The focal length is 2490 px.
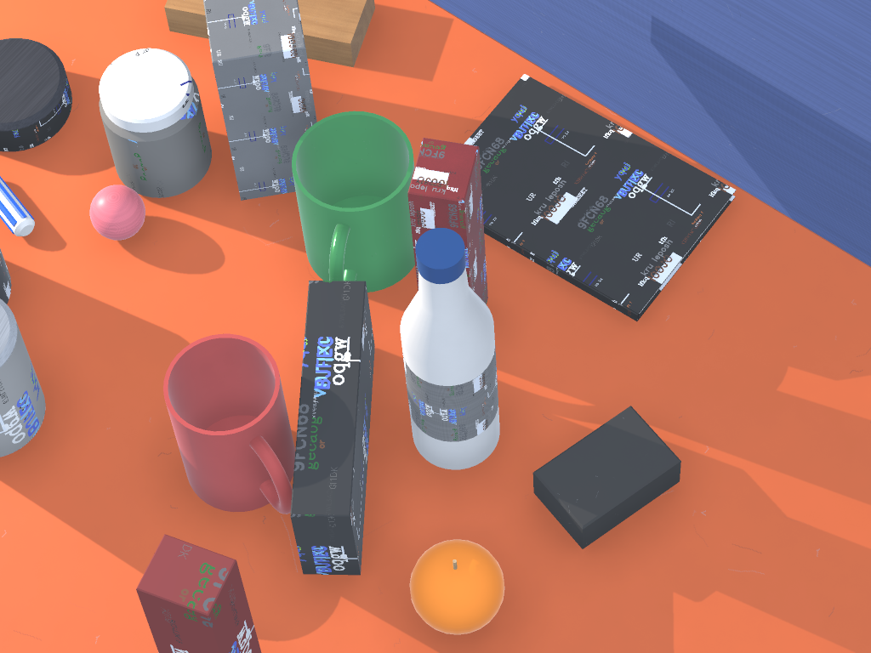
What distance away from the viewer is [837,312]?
173.9cm

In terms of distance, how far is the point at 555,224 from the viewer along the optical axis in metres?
1.777

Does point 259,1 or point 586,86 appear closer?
point 259,1

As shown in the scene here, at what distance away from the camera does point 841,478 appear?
167.2 cm

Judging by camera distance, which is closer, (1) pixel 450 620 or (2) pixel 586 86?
(1) pixel 450 620

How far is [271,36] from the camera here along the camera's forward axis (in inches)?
66.09

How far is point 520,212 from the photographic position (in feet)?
5.852

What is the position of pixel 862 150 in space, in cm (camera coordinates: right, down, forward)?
(37.2, -15.3, 216.8)

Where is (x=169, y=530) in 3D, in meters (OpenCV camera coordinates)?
(-0.179, 0.137, 1.677)

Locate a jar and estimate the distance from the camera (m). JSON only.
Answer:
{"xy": [155, 122], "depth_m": 1.737}

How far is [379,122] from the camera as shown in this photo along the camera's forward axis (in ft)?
5.640

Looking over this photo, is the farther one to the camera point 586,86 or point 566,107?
point 586,86

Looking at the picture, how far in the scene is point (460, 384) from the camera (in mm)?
1592

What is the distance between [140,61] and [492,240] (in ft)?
0.920

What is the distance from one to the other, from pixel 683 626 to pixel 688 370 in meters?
0.193

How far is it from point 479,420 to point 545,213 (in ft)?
0.677

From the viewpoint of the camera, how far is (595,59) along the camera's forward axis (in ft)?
7.727

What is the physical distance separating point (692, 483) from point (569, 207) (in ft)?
0.765

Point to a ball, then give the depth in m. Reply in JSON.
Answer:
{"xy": [117, 212], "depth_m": 1.769}
